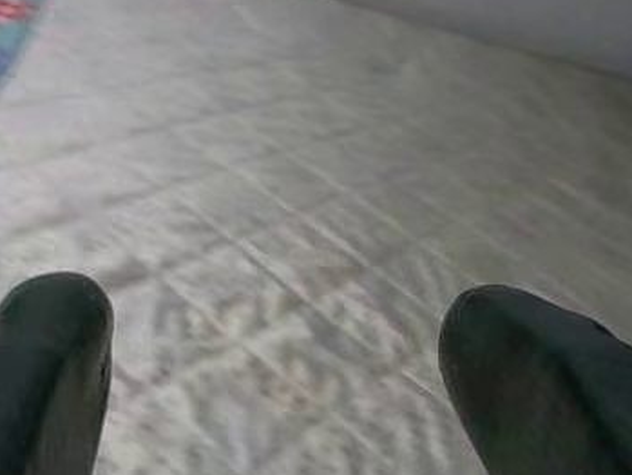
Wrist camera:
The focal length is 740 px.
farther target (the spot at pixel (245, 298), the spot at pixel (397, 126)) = spot at pixel (397, 126)
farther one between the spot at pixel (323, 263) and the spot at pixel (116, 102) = spot at pixel (116, 102)
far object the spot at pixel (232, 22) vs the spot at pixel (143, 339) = spot at pixel (232, 22)
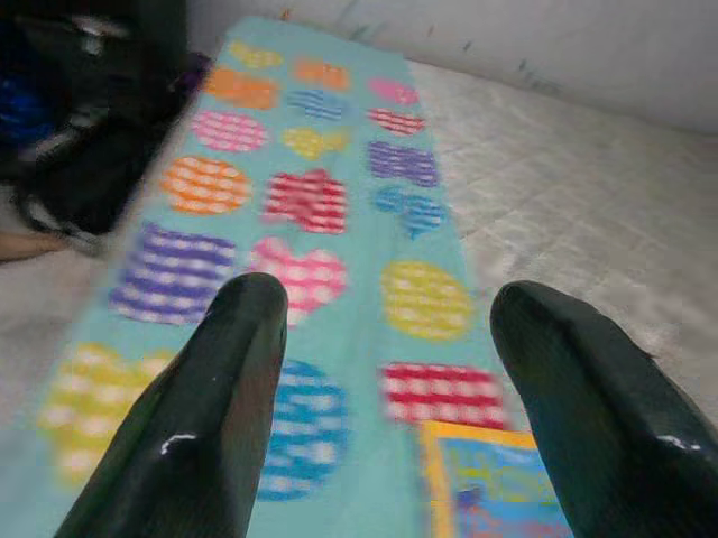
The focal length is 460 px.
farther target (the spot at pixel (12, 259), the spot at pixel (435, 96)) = spot at pixel (435, 96)
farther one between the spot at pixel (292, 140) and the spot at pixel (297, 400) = spot at pixel (292, 140)
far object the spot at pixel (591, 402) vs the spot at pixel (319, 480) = spot at pixel (319, 480)
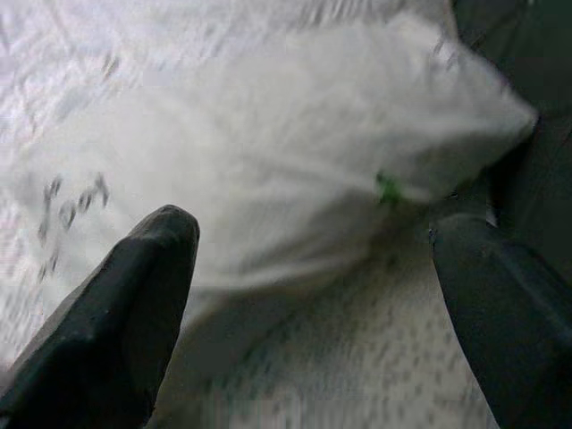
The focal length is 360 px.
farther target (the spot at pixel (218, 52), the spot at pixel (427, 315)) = spot at pixel (218, 52)
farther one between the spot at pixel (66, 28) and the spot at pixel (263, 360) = spot at pixel (66, 28)
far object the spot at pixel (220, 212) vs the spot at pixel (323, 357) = spot at pixel (323, 357)
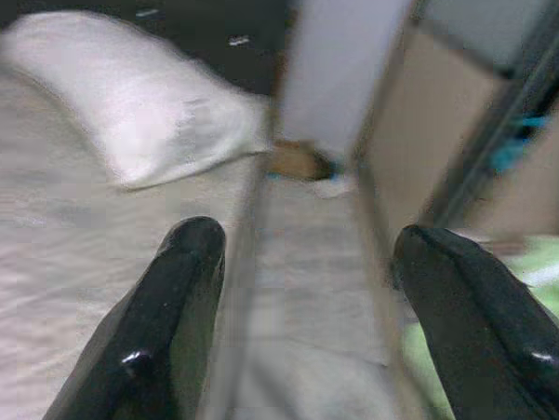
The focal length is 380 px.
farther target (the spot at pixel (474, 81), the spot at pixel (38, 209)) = spot at pixel (474, 81)
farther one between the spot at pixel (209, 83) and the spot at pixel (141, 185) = spot at pixel (209, 83)
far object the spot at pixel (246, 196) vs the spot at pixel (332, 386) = spot at pixel (332, 386)
